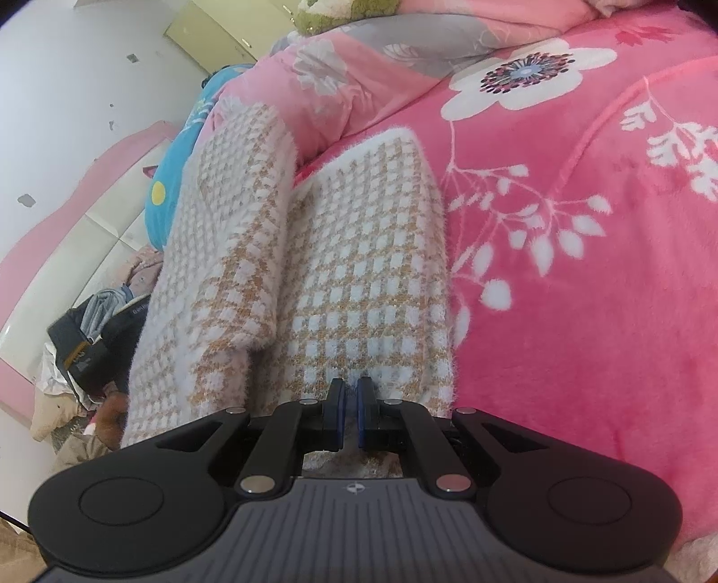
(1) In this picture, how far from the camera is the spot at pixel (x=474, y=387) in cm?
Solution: Approx. 13 centimetres.
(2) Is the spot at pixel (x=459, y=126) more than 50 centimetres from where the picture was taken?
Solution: No.
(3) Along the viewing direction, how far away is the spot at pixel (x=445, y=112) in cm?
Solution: Approx. 36 centimetres.
